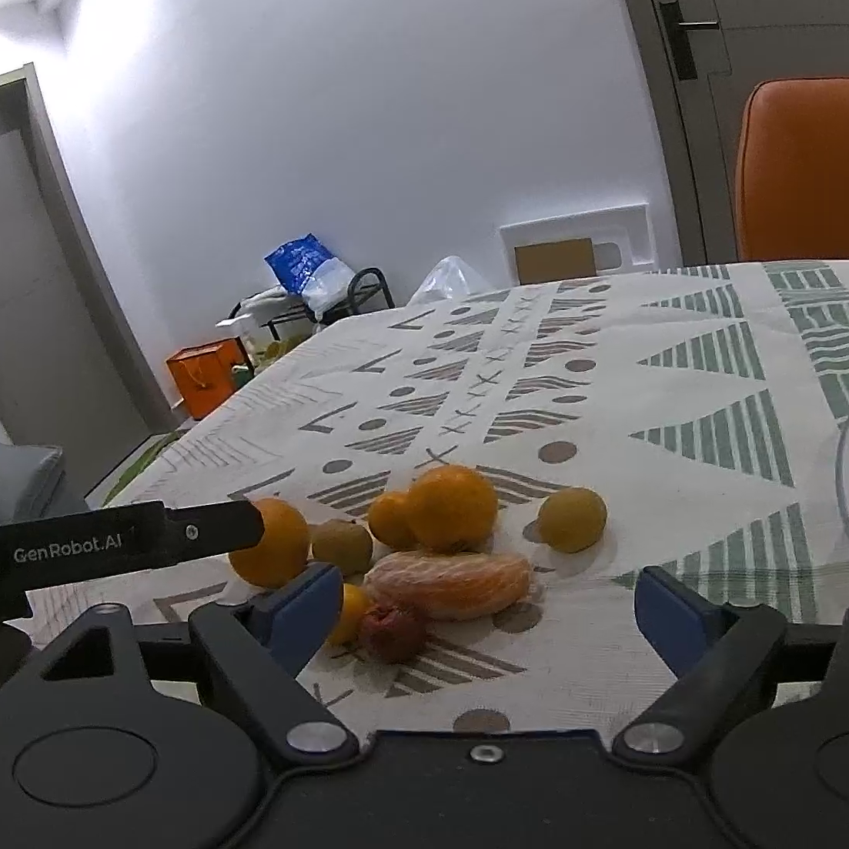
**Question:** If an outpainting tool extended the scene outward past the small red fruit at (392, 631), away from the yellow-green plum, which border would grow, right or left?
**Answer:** left

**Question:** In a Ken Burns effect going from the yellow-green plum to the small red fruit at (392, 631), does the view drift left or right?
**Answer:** left

